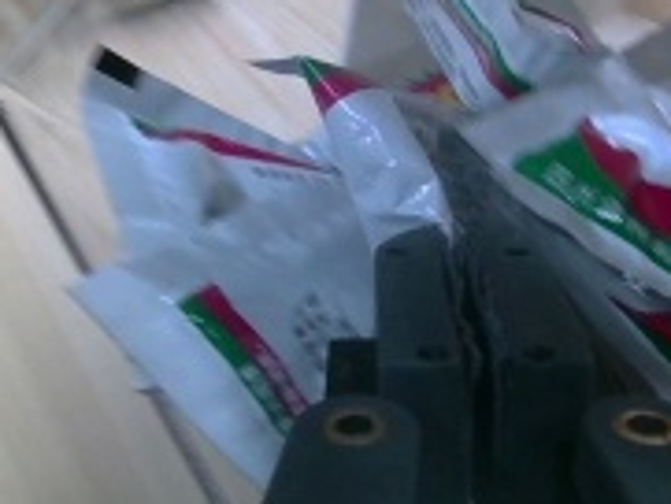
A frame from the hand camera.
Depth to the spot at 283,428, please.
Estimated at 10.3 cm.
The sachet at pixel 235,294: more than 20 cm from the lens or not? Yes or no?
no
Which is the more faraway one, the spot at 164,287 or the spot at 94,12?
The spot at 94,12 is farther.
